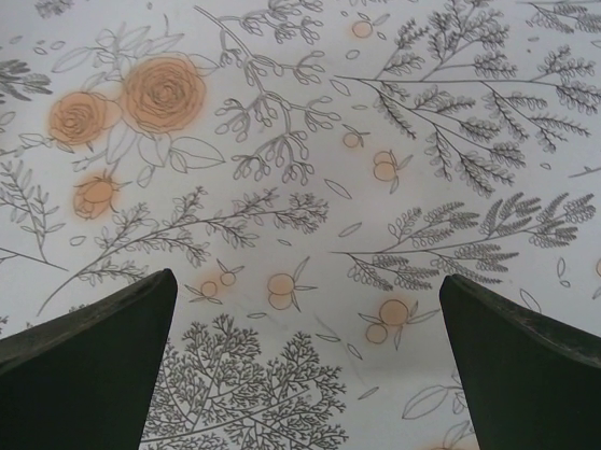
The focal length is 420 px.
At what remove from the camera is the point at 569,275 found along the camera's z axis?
0.558ft

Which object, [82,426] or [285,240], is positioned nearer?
[82,426]

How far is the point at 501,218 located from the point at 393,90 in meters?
0.073

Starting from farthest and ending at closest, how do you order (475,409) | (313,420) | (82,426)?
(313,420), (475,409), (82,426)

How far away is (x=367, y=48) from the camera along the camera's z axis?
0.641ft

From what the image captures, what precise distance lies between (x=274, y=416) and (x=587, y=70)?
8.00 inches

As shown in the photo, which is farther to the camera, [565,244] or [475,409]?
[565,244]

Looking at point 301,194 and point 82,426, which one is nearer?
point 82,426

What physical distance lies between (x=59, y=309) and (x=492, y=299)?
17.1cm

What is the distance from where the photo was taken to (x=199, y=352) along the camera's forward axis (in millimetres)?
175

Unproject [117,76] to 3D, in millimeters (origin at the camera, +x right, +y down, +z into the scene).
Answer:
(-86, -70, 201)

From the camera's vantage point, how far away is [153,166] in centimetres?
19.2

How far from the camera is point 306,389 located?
0.555 ft

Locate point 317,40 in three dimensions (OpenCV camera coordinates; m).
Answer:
(0.008, -0.086, 0.198)

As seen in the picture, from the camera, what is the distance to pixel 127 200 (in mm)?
189

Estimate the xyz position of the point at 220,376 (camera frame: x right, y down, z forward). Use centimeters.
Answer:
(-3.3, 6.2, 17.2)

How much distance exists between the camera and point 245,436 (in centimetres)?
16.7

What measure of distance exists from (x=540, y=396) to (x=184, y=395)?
0.441 feet

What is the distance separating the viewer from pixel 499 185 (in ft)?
0.588

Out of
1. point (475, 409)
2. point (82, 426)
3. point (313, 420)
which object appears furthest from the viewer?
point (313, 420)

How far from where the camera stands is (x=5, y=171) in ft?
0.643

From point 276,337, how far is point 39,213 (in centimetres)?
12.0

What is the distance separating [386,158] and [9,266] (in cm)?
17.2
